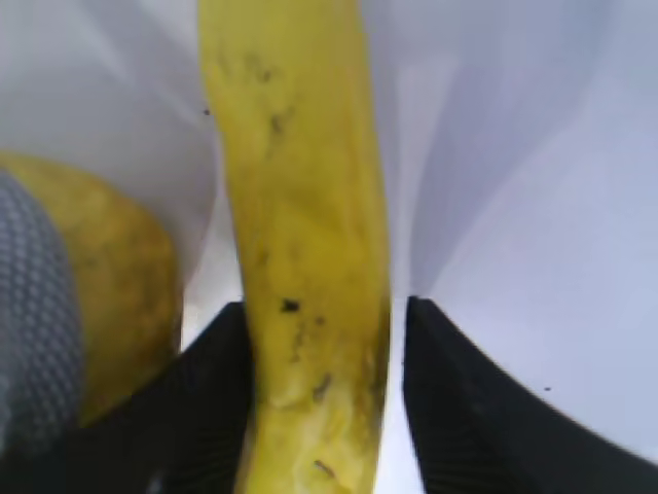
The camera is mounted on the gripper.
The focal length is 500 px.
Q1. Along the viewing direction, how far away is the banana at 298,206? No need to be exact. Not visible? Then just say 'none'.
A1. Roughly 95 mm

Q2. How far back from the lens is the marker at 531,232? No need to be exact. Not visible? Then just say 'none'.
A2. none

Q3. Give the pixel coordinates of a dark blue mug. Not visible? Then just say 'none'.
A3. none

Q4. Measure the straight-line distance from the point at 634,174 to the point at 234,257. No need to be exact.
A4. Roughly 107 mm

